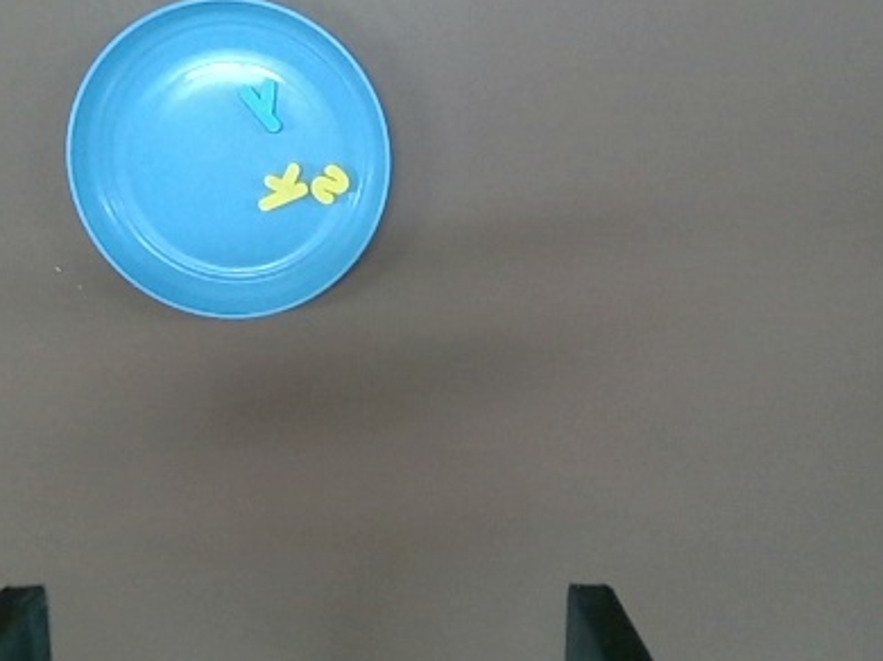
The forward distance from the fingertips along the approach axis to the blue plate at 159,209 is 40 cm.
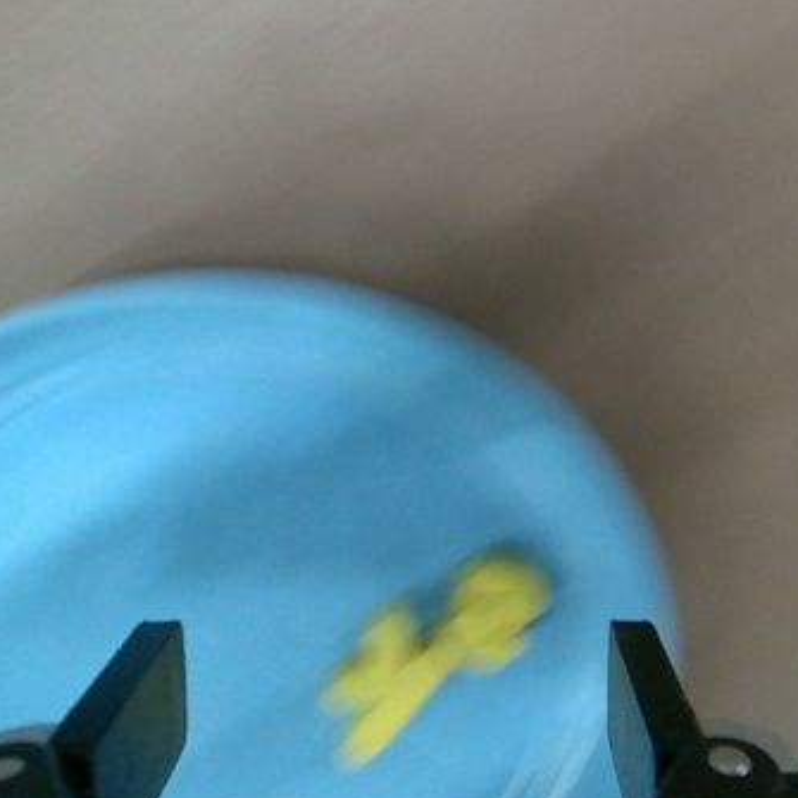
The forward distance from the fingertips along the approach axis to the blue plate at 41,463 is 3 cm.
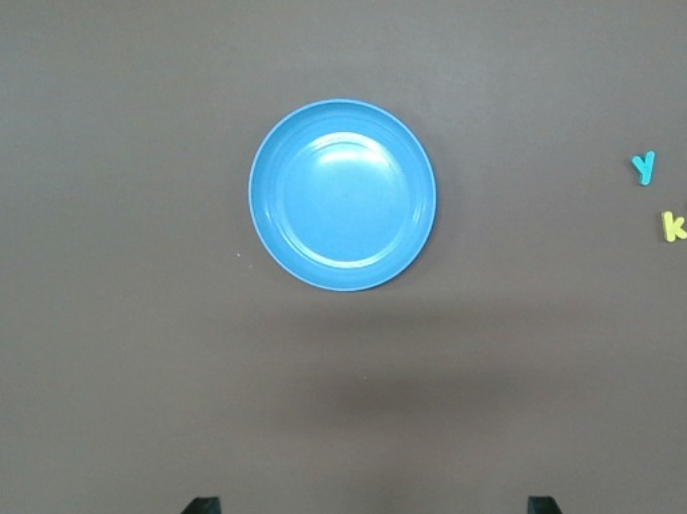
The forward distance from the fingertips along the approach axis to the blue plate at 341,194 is 41 cm.
